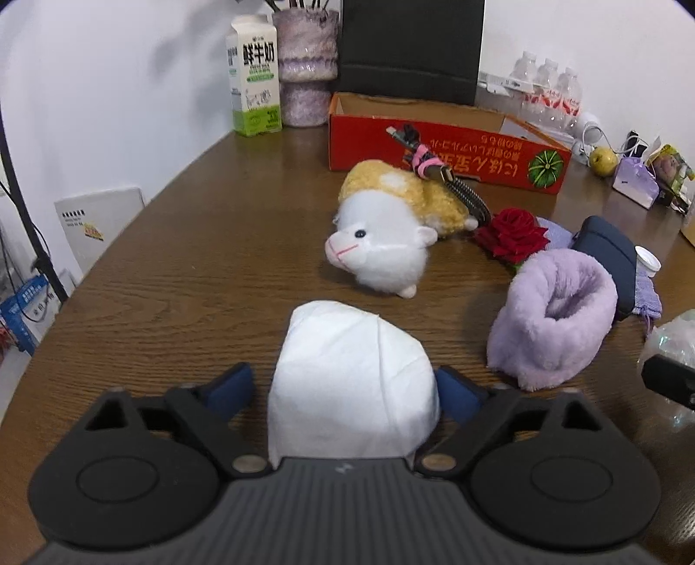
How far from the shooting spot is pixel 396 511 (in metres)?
0.05

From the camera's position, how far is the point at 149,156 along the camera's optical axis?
2.268 ft

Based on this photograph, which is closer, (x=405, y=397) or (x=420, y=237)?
(x=405, y=397)

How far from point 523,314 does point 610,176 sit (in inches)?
25.97

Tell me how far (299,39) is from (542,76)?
533 millimetres

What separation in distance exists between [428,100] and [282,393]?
55.7cm

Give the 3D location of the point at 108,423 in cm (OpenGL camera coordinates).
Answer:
(-6.9, -3.9, -7.0)

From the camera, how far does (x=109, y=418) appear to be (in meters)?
0.07

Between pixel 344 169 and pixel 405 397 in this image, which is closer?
pixel 405 397

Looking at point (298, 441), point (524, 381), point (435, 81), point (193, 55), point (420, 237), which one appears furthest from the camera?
point (193, 55)

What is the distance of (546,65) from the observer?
0.49 metres

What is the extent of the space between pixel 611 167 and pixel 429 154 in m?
0.58

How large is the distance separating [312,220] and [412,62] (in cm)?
42.2

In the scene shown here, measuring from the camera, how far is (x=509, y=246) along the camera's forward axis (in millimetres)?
231

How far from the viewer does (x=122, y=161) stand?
0.69 m

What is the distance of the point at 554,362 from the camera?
128 mm

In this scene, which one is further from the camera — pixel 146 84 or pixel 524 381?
pixel 146 84

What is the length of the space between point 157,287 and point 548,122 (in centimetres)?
79.2

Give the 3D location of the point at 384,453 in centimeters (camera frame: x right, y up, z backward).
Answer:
(1.6, -6.7, -12.0)

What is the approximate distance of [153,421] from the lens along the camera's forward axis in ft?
0.26

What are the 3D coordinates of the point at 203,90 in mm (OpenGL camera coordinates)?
(-327, 457, -592)

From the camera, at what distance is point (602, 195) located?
0.42m

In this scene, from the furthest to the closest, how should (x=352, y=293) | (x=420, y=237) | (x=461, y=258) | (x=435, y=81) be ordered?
(x=435, y=81)
(x=461, y=258)
(x=352, y=293)
(x=420, y=237)
